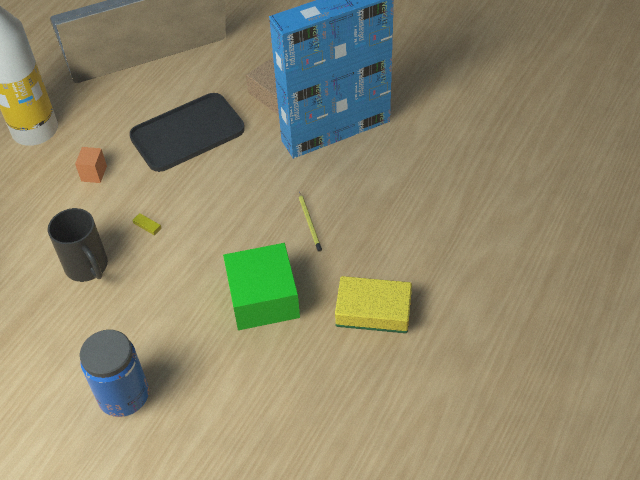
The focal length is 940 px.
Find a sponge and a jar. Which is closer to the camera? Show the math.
Sponge: pixel (373, 304), depth ≈ 146.6 cm
Jar: pixel (114, 373), depth ≈ 131.0 cm
Comparison: 131.0 < 146.6
Closer: jar
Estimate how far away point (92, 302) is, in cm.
153.3
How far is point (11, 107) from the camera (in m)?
1.679
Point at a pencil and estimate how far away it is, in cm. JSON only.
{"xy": [310, 223], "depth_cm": 160.7}
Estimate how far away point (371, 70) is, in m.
1.635
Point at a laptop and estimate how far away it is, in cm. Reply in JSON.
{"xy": [134, 33], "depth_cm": 177.9}
